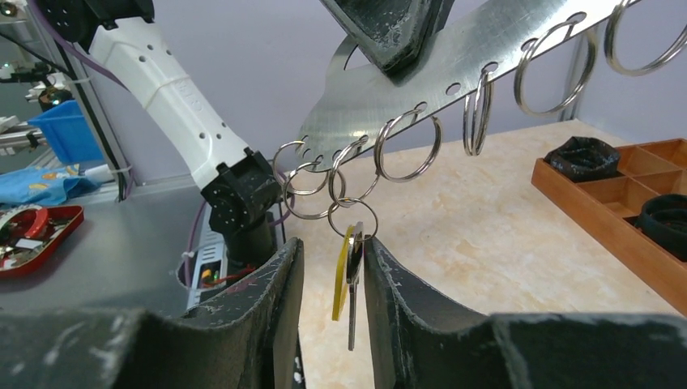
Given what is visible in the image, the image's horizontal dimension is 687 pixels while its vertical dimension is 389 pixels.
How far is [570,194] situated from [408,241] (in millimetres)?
250

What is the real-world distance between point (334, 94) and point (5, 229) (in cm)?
73.3

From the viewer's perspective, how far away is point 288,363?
3.83 inches

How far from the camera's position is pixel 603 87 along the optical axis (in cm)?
75.2

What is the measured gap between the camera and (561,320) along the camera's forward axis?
0.033 m

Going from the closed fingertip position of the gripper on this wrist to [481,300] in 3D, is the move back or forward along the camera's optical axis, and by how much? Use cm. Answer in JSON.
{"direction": "forward", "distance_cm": 26.0}

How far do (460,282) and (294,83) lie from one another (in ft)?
1.586

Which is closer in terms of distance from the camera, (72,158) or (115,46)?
(115,46)

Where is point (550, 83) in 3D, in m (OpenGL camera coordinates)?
(0.485, 0.265, -0.815)

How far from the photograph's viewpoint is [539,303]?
398 mm

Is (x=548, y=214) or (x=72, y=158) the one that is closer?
(x=548, y=214)

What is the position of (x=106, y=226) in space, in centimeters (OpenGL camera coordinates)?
(-41.2, -5.1, -60.3)

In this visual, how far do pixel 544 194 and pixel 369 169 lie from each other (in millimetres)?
310

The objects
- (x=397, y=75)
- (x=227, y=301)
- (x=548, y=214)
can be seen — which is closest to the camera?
(x=227, y=301)

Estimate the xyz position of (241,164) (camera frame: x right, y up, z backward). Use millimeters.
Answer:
(-123, 38, -420)

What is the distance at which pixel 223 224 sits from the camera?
42.6 cm

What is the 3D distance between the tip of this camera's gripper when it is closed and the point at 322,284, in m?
0.319

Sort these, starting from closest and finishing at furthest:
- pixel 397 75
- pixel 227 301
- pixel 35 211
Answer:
pixel 227 301
pixel 397 75
pixel 35 211

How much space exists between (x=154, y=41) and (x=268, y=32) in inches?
11.33

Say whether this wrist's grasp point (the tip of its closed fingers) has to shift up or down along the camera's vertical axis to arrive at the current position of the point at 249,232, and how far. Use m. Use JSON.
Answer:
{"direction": "down", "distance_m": 0.024}

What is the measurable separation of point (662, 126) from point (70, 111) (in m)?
1.272

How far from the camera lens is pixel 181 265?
502 millimetres

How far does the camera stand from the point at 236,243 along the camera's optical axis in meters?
0.452

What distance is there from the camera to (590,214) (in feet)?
1.563

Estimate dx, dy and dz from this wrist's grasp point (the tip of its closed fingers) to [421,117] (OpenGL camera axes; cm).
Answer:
(2.6, 4.2, 5.2)

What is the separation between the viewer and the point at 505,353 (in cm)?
3.2

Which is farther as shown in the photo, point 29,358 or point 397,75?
point 397,75
